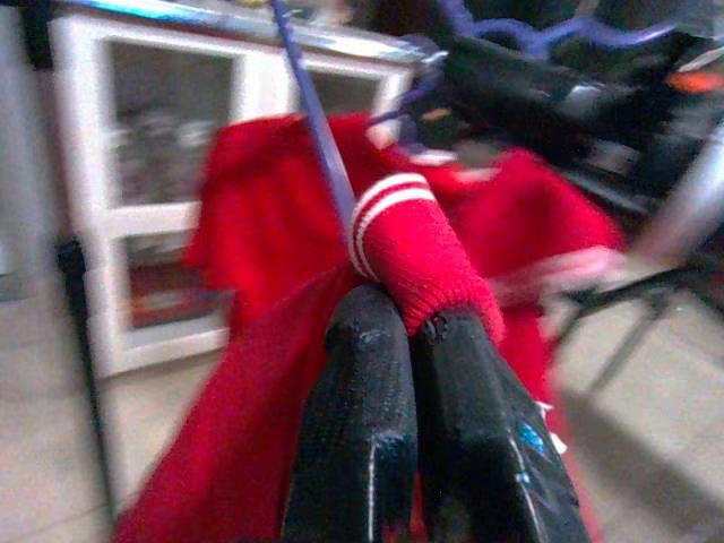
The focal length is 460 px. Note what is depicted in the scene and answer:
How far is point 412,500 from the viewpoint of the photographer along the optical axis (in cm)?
6.0

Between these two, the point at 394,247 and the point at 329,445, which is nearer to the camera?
the point at 329,445

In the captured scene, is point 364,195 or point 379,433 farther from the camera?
point 364,195

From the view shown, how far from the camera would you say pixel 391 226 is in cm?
8.4

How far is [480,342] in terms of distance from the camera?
7.0 centimetres

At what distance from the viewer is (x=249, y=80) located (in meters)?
0.88

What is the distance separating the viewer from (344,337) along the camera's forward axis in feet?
0.23

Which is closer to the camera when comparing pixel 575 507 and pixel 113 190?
pixel 575 507

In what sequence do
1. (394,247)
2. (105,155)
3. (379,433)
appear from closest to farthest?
(379,433) < (394,247) < (105,155)

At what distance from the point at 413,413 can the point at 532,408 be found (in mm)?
17

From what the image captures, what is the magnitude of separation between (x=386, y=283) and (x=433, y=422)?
0.088 feet

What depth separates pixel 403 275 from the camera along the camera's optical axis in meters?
0.08

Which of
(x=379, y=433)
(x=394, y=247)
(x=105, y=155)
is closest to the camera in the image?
(x=379, y=433)

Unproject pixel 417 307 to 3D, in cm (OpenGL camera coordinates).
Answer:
(0.8, -0.6, -7.6)

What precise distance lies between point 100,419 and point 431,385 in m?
0.55

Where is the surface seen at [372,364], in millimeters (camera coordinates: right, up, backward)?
(1, -13, -64)

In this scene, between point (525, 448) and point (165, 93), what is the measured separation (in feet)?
3.17

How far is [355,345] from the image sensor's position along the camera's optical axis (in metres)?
0.07

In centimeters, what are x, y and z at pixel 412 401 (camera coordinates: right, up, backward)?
(0.6, -1.8, -6.3)

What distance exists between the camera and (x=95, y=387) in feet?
1.56

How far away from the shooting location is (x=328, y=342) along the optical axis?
73 millimetres
